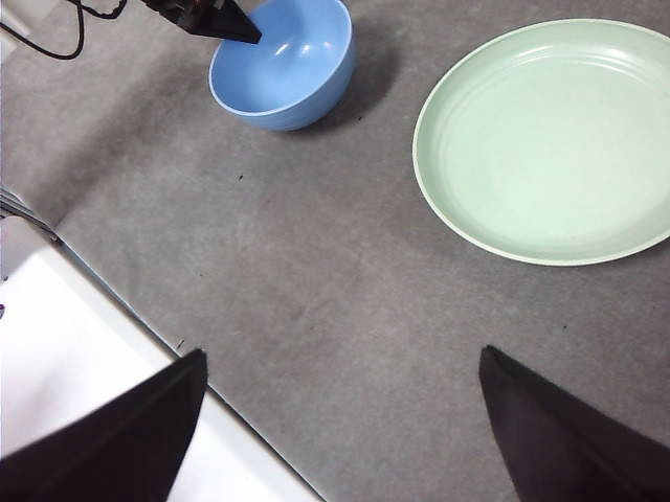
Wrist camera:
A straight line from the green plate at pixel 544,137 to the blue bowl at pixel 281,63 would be twenty-six centimetres long.
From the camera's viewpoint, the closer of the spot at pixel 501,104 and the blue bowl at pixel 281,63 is the spot at pixel 501,104.
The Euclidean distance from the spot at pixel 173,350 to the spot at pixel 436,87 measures thirty centimetres.
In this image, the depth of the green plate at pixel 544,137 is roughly thirty-five centimetres.
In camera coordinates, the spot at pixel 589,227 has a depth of thirty-two centimetres.
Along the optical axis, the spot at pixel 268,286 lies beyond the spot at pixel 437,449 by nine centimetres.
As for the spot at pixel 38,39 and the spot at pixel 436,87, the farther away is the spot at pixel 38,39.
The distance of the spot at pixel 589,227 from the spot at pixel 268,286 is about twenty-four centimetres.
